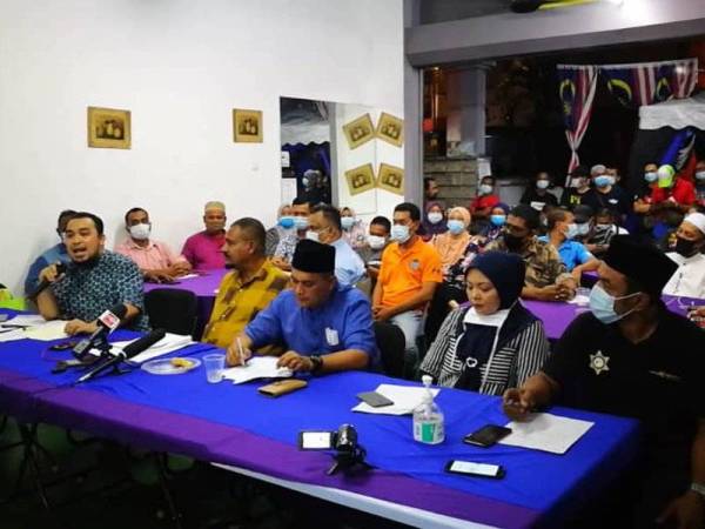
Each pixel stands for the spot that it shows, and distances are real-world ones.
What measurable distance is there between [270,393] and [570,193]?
7.61 metres

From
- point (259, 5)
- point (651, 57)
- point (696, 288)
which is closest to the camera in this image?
point (696, 288)

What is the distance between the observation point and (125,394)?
2.44 metres

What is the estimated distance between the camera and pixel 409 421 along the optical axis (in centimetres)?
209

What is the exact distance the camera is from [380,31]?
26.2ft

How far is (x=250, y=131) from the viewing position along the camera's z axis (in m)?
6.75

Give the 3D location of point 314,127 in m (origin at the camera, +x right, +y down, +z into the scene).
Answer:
(-0.40, -1.44, 7.30)

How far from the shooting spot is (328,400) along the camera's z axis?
7.55 feet

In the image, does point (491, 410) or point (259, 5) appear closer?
point (491, 410)

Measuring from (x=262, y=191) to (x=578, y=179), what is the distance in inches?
171

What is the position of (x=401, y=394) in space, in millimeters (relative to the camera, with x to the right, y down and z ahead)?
(163, 434, 2322)

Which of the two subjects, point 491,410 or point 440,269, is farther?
point 440,269

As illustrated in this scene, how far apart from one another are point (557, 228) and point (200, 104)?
3326mm

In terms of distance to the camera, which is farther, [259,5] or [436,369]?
[259,5]

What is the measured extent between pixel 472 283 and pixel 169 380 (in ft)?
3.92

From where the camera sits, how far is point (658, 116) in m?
9.62

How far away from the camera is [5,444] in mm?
3748

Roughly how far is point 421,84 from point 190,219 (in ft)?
14.4

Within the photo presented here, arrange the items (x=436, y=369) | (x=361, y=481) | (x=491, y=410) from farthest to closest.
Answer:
1. (x=436, y=369)
2. (x=491, y=410)
3. (x=361, y=481)

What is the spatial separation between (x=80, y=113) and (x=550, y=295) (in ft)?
12.5

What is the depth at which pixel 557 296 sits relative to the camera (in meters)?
4.11

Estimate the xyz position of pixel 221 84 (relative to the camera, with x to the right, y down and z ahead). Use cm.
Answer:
(-122, -167, 645)

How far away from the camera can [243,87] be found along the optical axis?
6.65m
